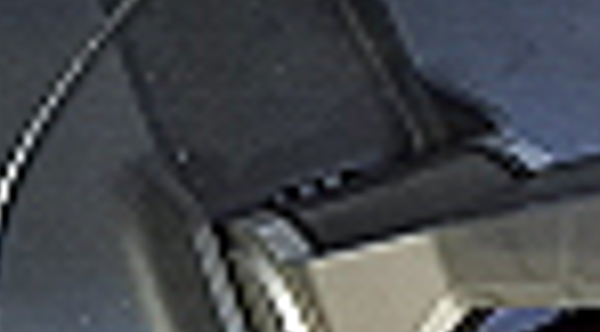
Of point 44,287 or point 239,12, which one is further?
point 239,12

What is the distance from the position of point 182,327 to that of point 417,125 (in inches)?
8.88

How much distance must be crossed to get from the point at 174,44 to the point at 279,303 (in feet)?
0.742

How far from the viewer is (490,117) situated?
0.515 meters

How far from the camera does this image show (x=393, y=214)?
37.5 centimetres

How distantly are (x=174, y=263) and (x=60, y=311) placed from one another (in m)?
0.069

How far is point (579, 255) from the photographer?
0.705 ft

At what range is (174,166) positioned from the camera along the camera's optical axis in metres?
0.457

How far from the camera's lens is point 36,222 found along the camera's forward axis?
1.281 ft

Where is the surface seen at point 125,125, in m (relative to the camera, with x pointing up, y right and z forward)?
(0.024, -0.105, 0.428)

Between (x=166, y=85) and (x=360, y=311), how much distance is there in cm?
24.0

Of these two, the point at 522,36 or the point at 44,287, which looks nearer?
the point at 44,287

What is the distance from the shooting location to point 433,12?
54.1 centimetres

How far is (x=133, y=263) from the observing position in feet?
1.322

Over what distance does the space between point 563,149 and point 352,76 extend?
0.517ft

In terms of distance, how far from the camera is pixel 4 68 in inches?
16.27

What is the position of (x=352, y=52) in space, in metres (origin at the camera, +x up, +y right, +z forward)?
(0.081, 0.036, 0.541)

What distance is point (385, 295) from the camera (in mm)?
291

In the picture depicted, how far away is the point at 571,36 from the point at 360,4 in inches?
6.42

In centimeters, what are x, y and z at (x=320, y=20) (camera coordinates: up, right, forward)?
(10.5, 1.3, 54.4)

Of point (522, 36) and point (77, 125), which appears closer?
point (77, 125)
